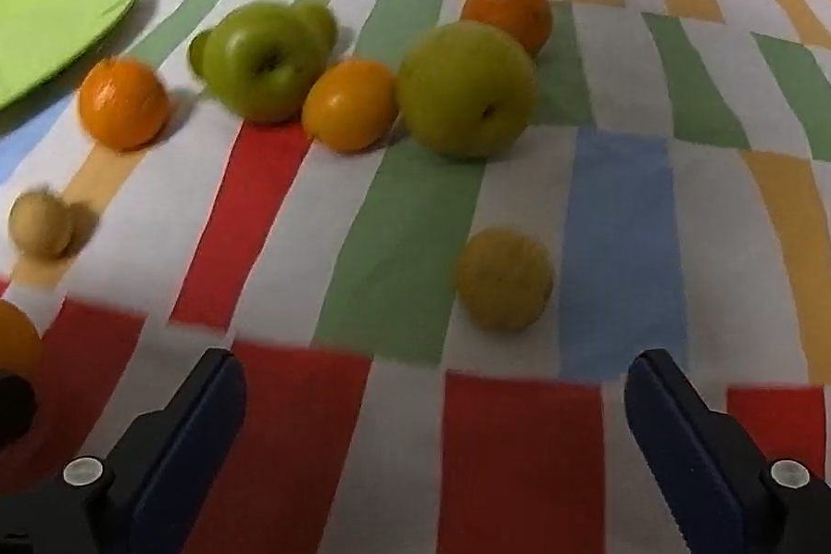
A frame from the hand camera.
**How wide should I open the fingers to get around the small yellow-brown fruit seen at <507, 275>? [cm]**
Looks like 2.6 centimeters.

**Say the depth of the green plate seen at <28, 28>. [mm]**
The depth is 305 millimeters.

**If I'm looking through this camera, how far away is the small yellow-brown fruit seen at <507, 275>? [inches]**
The camera is 5.9 inches from the small yellow-brown fruit seen at <507, 275>.

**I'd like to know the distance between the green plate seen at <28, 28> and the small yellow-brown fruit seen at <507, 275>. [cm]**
About 36.1 centimeters apart.

